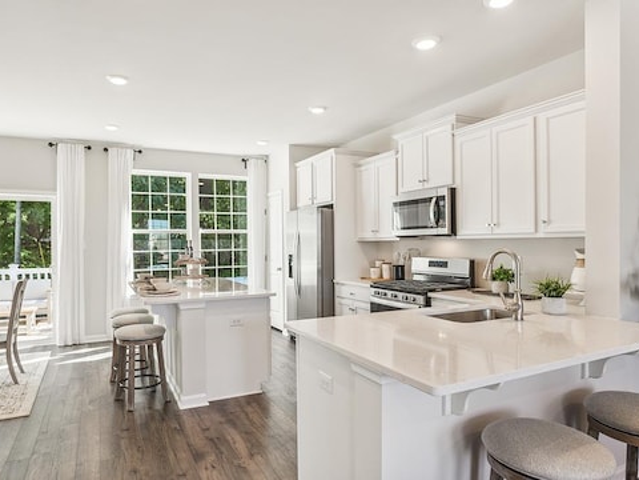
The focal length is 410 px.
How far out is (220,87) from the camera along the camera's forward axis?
363 cm

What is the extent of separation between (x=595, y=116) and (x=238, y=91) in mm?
2722

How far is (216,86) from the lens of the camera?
3.60 metres

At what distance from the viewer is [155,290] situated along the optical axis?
3636mm

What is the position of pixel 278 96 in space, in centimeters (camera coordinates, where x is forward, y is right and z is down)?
(392, -39, -136)

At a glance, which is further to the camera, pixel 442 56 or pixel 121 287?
pixel 121 287

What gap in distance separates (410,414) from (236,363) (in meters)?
2.37

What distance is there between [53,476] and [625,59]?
13.0 feet

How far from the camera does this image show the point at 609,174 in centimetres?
231

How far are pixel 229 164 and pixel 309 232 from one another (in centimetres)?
219

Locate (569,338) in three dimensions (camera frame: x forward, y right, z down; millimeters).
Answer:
(1843, 1063, 419)

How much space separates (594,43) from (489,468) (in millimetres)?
2285

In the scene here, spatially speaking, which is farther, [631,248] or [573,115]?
[573,115]

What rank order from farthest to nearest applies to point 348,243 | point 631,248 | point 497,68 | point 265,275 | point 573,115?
1. point 265,275
2. point 348,243
3. point 497,68
4. point 573,115
5. point 631,248

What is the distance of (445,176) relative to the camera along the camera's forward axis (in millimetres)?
3823

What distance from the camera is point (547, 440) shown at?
4.93 ft

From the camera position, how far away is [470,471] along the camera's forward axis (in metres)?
1.76

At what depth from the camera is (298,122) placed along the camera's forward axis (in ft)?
15.7

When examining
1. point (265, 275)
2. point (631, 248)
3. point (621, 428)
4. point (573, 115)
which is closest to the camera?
point (621, 428)

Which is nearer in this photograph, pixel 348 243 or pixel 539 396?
pixel 539 396

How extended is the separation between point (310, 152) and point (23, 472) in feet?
15.9

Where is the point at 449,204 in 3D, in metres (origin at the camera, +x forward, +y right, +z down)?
(3.79, 1.15, -0.32)

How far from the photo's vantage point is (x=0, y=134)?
16.3 feet
